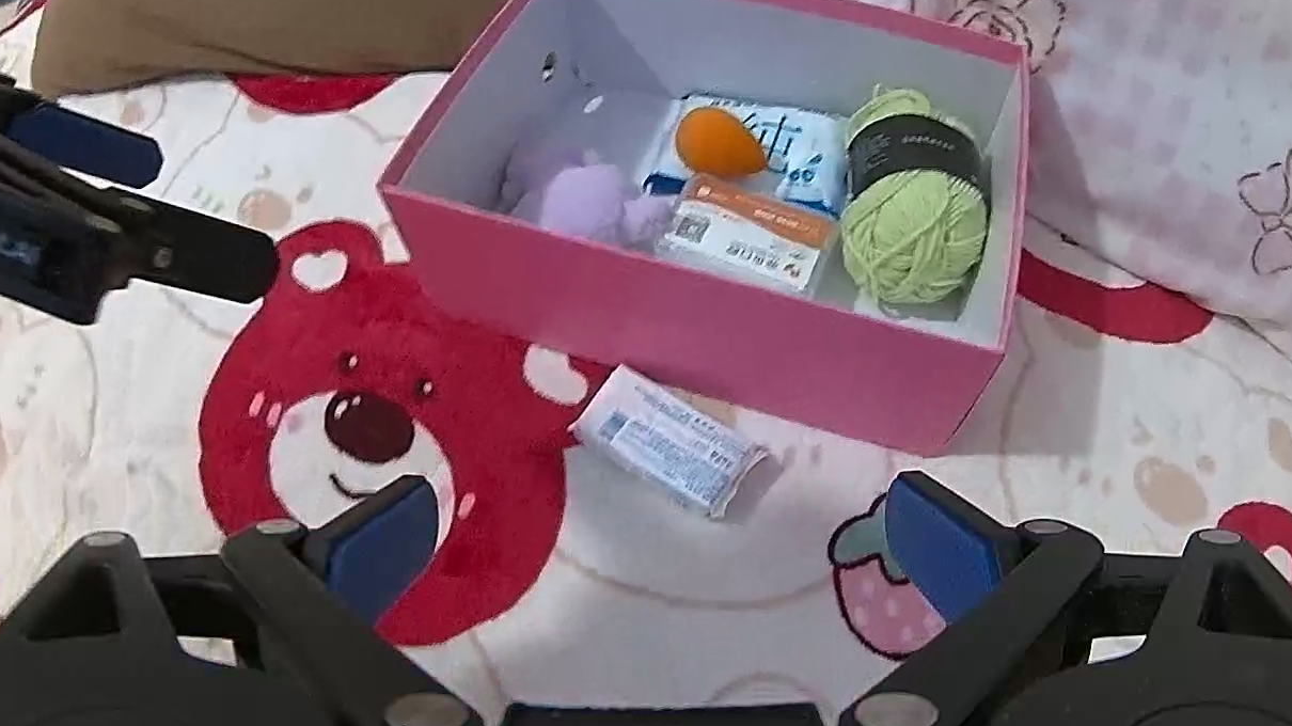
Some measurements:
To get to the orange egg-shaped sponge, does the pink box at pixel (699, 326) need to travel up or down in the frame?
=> Up.
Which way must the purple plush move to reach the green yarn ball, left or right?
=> Right.
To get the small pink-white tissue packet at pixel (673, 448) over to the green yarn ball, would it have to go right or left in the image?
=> Right.
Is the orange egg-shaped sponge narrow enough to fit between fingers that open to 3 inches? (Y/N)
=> Y.
